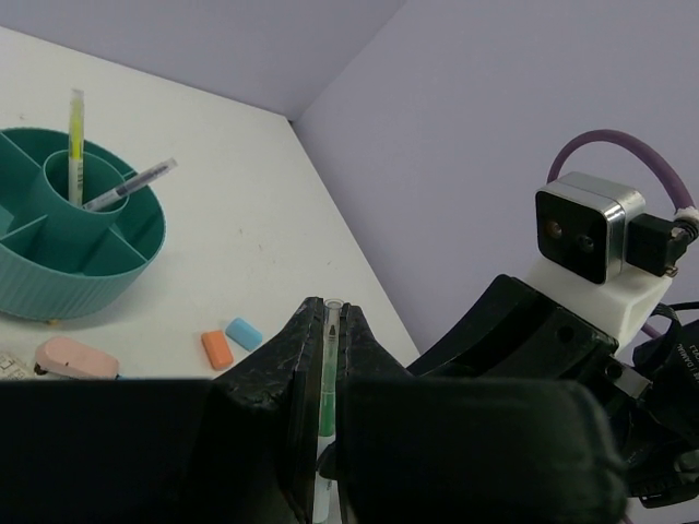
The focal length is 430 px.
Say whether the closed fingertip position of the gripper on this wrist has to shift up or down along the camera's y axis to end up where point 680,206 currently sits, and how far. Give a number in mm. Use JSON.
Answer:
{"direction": "up", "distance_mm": 43}

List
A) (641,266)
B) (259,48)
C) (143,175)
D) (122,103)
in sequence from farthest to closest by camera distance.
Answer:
(259,48) → (122,103) → (143,175) → (641,266)

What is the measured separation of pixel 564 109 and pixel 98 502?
0.79m

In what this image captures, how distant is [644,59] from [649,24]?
0.05 metres

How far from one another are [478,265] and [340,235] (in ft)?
0.86

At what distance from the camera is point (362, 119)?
87.6 centimetres

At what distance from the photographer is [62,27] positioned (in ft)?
1.78

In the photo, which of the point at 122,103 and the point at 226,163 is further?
the point at 226,163

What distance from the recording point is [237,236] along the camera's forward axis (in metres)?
0.61

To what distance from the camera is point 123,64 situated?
631 mm

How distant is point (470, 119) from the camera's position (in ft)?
2.49

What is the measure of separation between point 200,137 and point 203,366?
0.39 metres

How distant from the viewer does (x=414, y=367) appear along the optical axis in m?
0.20

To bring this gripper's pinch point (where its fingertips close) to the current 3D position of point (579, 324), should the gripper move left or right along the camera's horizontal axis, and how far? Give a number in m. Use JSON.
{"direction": "right", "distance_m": 0.104}

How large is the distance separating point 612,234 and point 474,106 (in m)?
0.65

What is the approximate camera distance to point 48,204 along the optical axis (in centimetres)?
31.0

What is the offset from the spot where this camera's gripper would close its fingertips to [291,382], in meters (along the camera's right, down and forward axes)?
(-0.005, 0.005, -0.071)

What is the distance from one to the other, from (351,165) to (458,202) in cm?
24.5

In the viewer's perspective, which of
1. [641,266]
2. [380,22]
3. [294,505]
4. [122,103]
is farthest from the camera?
[380,22]

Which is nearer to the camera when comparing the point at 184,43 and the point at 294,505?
the point at 294,505

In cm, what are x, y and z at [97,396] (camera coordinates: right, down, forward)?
(-2.0, 1.0, 3.3)

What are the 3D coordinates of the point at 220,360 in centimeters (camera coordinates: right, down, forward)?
(-13.8, 10.1, 45.6)

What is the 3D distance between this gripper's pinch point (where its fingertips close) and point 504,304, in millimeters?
96

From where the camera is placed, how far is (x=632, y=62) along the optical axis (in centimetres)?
62.7

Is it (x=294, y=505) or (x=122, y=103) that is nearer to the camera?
(x=294, y=505)

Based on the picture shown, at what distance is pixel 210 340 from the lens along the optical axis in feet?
1.52

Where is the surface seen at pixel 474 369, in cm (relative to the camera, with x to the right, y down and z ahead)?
(5.9, 4.9, 20.1)
